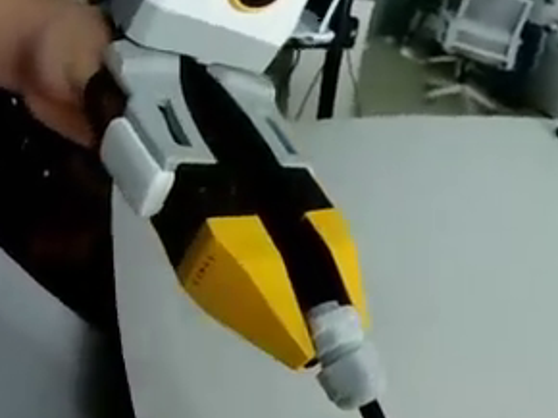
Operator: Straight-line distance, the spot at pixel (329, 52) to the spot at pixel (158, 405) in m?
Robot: My estimate is 0.679 m.
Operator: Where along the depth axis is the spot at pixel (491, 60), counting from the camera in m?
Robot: It's roughly 2.366 m from the lens.
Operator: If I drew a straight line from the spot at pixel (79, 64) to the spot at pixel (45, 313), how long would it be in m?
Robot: ~0.278 m
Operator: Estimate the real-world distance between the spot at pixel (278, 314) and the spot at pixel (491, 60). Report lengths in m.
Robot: Looks like 2.852 m.
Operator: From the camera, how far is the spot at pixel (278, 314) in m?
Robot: The camera is 0.109 m from the spot at pixel (278, 314).
